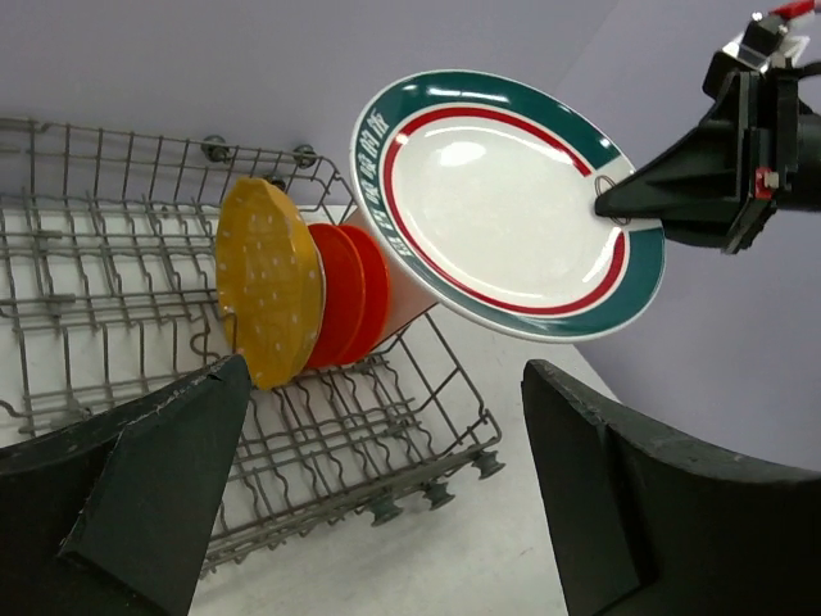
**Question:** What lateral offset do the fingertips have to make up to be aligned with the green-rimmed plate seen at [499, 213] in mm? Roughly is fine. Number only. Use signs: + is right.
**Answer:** +66

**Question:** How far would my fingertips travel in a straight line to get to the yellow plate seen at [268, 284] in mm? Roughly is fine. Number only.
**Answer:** 341

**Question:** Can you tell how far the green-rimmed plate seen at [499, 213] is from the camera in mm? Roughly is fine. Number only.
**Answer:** 314

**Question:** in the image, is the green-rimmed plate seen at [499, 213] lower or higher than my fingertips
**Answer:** higher

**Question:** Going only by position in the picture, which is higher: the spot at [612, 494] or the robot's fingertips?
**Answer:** the robot's fingertips

